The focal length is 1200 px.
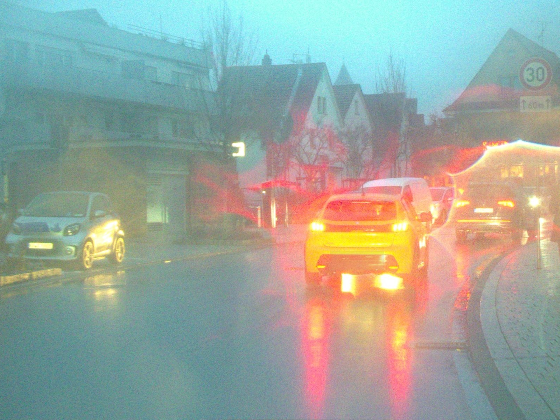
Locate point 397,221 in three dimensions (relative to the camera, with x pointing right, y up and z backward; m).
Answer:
(1.71, -0.16, -17.41)

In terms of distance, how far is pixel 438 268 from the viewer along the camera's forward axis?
17282 mm

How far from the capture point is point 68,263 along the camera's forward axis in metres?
23.4

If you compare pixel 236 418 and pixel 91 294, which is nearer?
pixel 236 418

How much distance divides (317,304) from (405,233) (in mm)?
1632

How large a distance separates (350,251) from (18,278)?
6014 mm

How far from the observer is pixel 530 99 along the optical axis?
20870 mm

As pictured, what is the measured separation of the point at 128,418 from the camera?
779 centimetres

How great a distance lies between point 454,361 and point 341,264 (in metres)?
6.83

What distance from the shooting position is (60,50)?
2322 inches

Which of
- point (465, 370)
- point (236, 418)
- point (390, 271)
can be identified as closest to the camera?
point (236, 418)

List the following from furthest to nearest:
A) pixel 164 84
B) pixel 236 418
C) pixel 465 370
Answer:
pixel 164 84
pixel 465 370
pixel 236 418

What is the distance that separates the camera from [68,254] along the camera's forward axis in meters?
23.3

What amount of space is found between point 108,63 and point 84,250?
4079cm

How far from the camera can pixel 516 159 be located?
21.0 meters

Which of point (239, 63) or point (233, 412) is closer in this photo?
point (233, 412)

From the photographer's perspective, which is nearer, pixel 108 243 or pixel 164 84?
pixel 108 243

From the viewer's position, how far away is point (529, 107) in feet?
68.6

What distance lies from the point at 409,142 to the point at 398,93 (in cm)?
197

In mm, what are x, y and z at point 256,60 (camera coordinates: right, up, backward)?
(-684, 4257, -34237)

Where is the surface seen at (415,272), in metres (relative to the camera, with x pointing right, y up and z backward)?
(1.96, -0.90, -17.41)

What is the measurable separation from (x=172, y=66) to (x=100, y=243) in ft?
152

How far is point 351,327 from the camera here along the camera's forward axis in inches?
686
